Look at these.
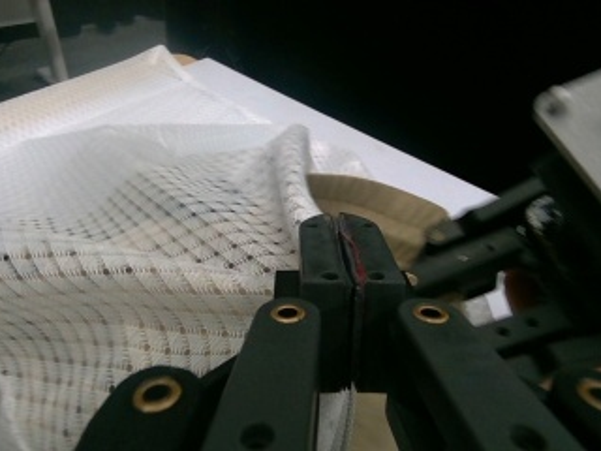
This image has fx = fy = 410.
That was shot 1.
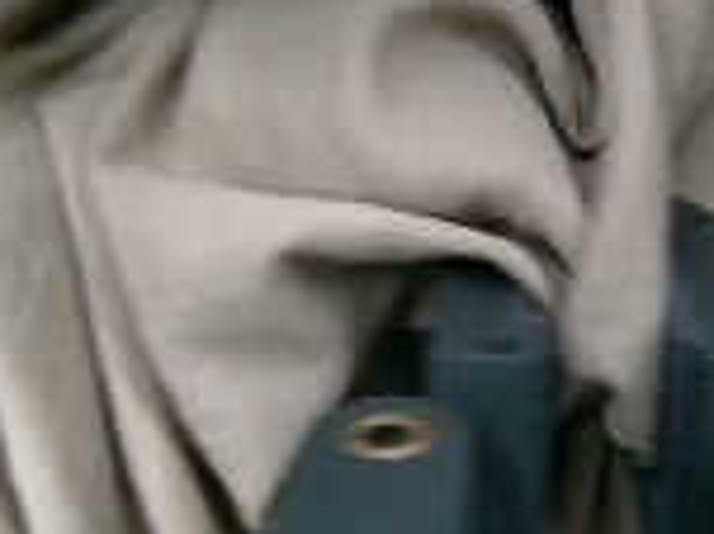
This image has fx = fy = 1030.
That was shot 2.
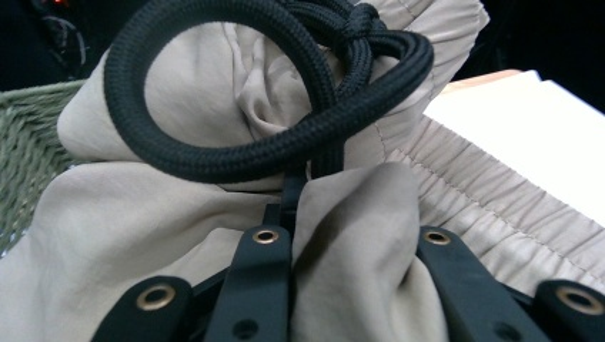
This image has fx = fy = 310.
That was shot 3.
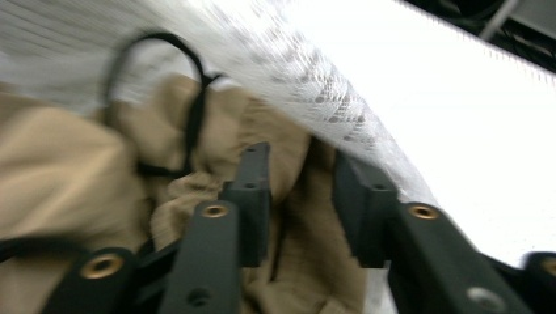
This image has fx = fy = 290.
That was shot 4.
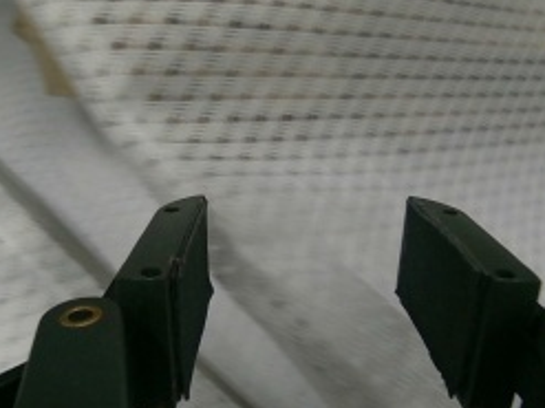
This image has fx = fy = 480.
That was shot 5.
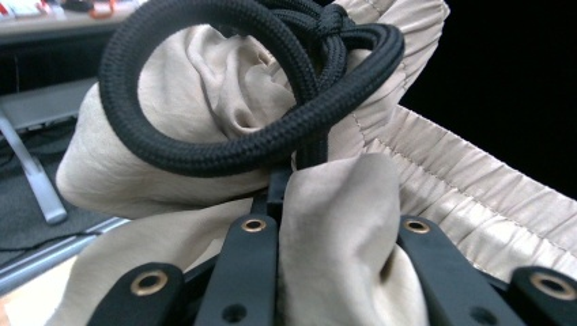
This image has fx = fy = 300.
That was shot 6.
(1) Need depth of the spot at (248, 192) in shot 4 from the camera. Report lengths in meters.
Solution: 0.077 m
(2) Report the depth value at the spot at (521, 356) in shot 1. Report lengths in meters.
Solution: 0.127 m
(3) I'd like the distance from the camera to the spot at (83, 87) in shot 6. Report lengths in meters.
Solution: 1.388 m
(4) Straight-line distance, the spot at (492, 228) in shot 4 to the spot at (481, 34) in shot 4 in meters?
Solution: 1.545 m
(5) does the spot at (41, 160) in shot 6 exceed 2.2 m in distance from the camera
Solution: No
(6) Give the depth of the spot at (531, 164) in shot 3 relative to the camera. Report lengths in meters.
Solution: 0.390 m
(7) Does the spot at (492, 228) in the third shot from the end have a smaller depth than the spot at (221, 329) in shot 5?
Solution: No
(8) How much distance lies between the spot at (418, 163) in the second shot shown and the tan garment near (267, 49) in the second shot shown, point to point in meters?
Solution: 0.018 m
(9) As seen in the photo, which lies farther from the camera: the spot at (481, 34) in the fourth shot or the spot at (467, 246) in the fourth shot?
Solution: The spot at (481, 34) in the fourth shot
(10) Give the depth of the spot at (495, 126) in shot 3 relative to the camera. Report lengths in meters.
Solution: 0.433 m
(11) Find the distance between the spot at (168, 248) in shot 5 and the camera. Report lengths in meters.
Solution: 0.082 m
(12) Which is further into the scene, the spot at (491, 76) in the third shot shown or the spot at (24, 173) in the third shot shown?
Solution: The spot at (491, 76) in the third shot shown
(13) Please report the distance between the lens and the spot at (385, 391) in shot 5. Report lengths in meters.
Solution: 0.132 m
